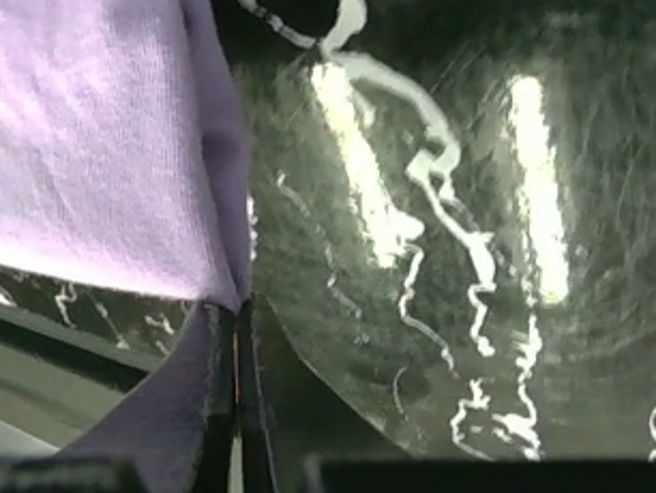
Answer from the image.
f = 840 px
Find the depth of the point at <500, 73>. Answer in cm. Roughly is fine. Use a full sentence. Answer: From the viewpoint of this photo, the point at <500, 73> is 12 centimeters away.
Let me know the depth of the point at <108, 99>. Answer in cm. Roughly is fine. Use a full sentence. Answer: The estimated depth of the point at <108, 99> from the camera is 14 centimeters.
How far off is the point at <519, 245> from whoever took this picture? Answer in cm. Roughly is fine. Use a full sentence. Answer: Measured from the camera, the point at <519, 245> is 15 centimeters away.
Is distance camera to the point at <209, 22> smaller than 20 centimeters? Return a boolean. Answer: true
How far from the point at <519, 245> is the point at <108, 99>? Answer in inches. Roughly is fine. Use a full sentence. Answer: The direct distance between the point at <108, 99> and the point at <519, 245> works out to 3 inches.
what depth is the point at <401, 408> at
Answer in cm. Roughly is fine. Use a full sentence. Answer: The range from the camera to the point at <401, 408> is 23 centimeters.
